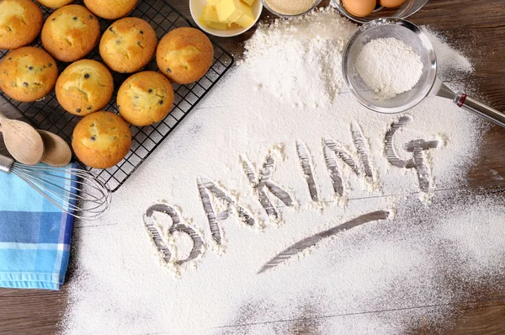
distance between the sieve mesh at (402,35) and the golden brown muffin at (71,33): 15.7 inches
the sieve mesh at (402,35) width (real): 4.5 inches
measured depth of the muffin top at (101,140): 30.1 inches
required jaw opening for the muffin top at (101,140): 2.7 inches
